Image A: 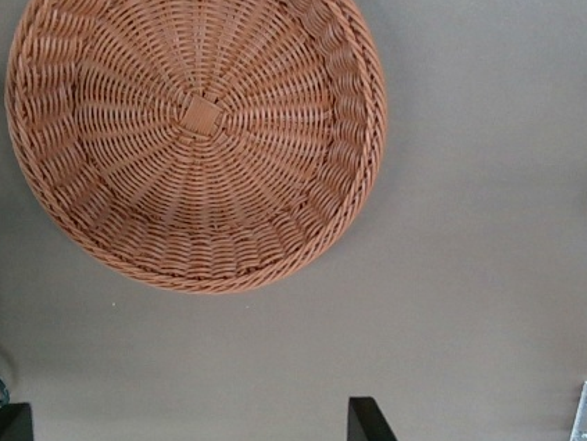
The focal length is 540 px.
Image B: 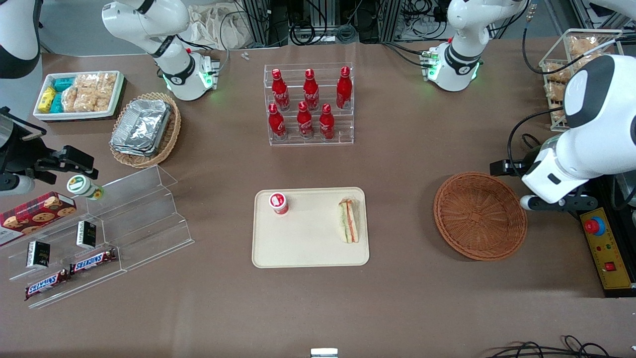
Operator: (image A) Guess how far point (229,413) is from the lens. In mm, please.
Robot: 587
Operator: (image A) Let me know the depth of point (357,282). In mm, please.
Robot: 527
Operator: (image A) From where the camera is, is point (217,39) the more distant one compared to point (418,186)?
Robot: nope
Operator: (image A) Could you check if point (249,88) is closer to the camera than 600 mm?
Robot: yep
